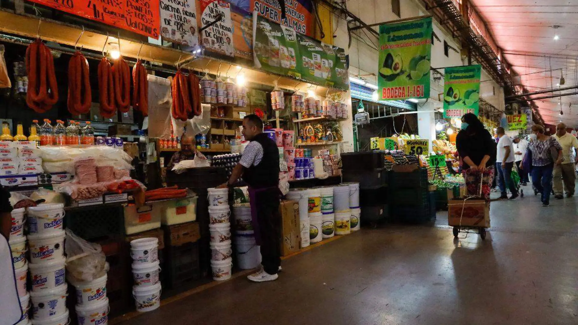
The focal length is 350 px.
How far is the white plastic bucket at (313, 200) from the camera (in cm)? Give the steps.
Endpoints: (314, 188), (314, 212)
Physical size: about 39.3 cm
Size in pixels = 212 - 188 = 24 px
Distance = focal length * physical size / size in pixels = 350 * 39.3 / 24 = 573.1 cm
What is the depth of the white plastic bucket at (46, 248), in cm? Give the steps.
Endpoints: (28, 246), (64, 246)
Physical size: about 27.9 cm
Size in pixels = 64 - 28 = 36 px
Distance = focal length * physical size / size in pixels = 350 * 27.9 / 36 = 271.2 cm
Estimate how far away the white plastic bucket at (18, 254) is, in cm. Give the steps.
Endpoints: (14, 237), (16, 268)
Physical size: about 23.4 cm
Size in pixels = sqrt((16 - 14)^2 + (268 - 237)^2) = 31 px
Distance = focal length * physical size / size in pixels = 350 * 23.4 / 31 = 264.2 cm
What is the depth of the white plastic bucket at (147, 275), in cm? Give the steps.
Endpoints: (132, 275), (160, 269)
Physical size: about 27.7 cm
Size in pixels = sqrt((160 - 132)^2 + (275 - 269)^2) = 29 px
Distance = focal length * physical size / size in pixels = 350 * 27.7 / 29 = 334.3 cm
